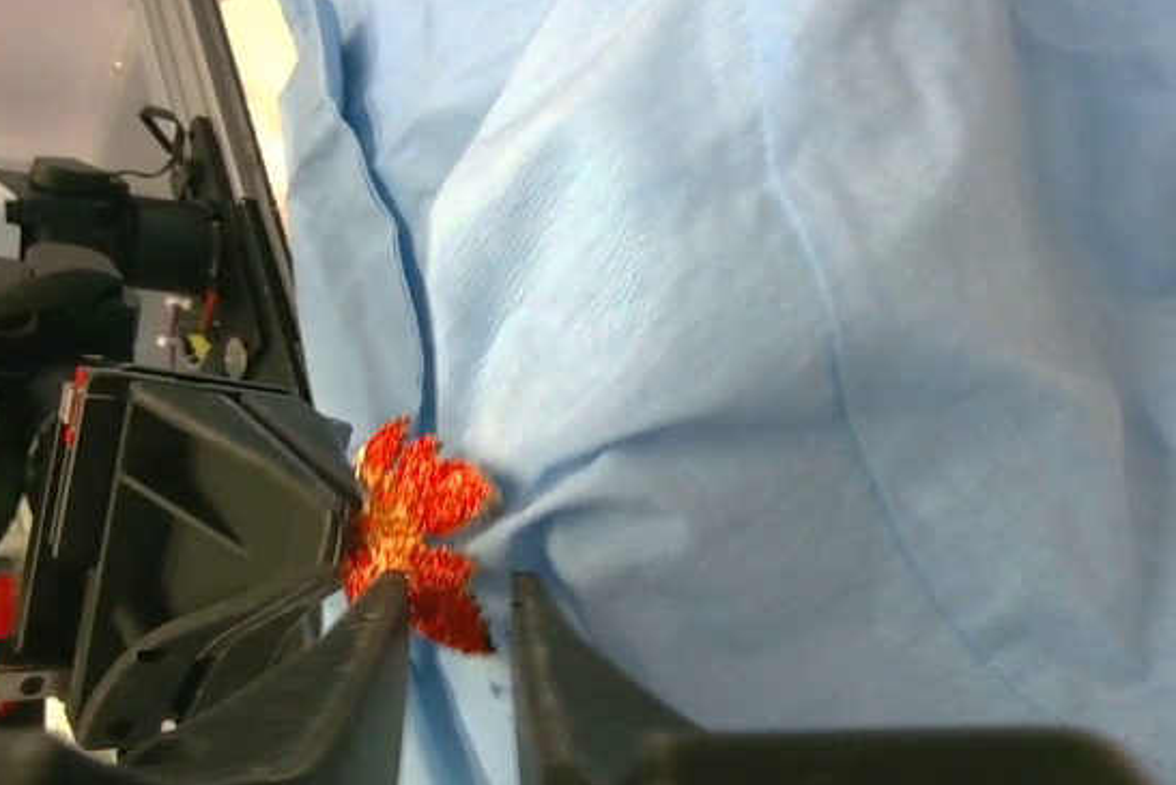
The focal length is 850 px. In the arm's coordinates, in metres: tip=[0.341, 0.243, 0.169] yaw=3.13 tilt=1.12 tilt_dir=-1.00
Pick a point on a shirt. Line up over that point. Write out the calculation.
Shirt: pixel (768, 282)
Going straight down, the gripper lands at: (459, 591)
Offset right in the picture ≈ 0.027 m
Offset up in the picture ≈ 0.056 m
Picture right, in the arm's axes = (cos(yaw), sin(yaw)) = (cos(3.13), sin(3.13)) = (-1.000, 0.012)
Picture up, in the arm's axes = (-sin(yaw), cos(yaw)) = (-0.012, -1.000)
Move = offset right * picture right + offset up * picture up = 0.027 * (-1.000, 0.012) + 0.056 * (-0.012, -1.000) = (-0.028, -0.056) m
Goal = tip + move = (0.341, 0.243) + (-0.028, -0.056) = (0.313, 0.187) m
Length of the move = sqrt((-0.028)^2 + (-0.056)^2) = 0.063 m
Already lined up (within 0.02 m)? 0.063 >= 0.02, so no
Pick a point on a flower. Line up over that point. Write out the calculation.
Flower: pixel (409, 523)
Going straight down, the gripper lands at: (459, 591)
Offset right in the picture ≈ -0.011 m
Offset up in the picture ≈ 0.012 m
Picture right, in the arm's axes = (cos(yaw), sin(yaw)) = (cos(3.13), sin(3.13)) = (-1.000, 0.012)
Picture up, in the arm's axes = (-sin(yaw), cos(yaw)) = (-0.012, -1.000)
Move = offset right * picture right + offset up * picture up = -0.011 * (-1.000, 0.012) + 0.012 * (-0.012, -1.000) = (0.011, -0.012) m
Goal = tip + move = (0.341, 0.243) + (0.011, -0.012) = (0.352, 0.231) m
Length of the move = sqrt(0.011^2 + (-0.012)^2) = 0.016 m
Already lined up (within 0.02 m)? 0.016 < 0.02, so yes
